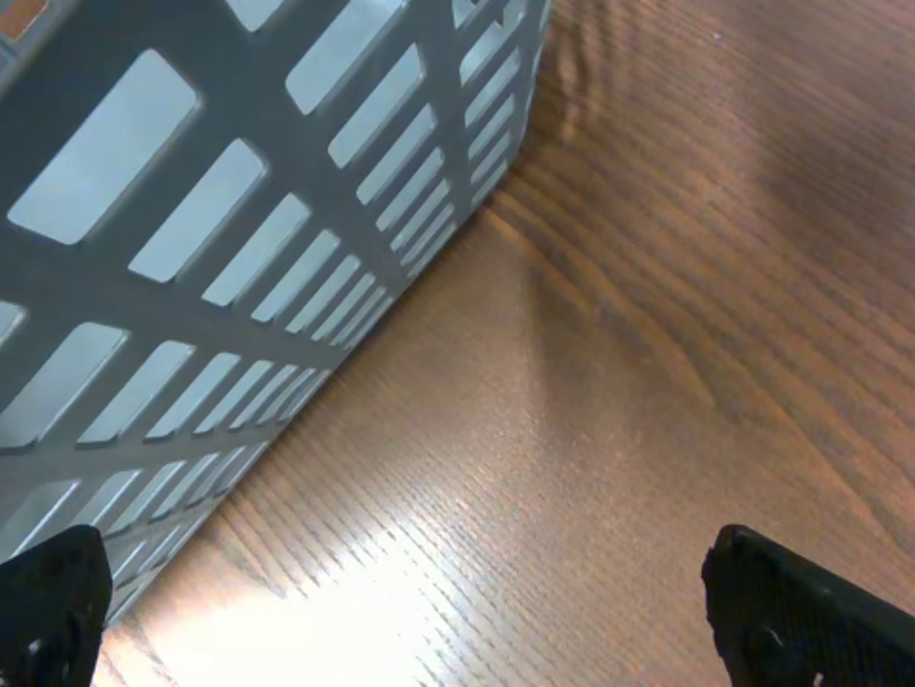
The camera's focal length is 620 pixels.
- the grey basket at <178, 140> L/R of the gripper: left
- Own-frame vertical TCP shift toward the grey basket at <178, 140>: up
- gripper advance to level with the grey basket at <178, 140>: 1.3 cm
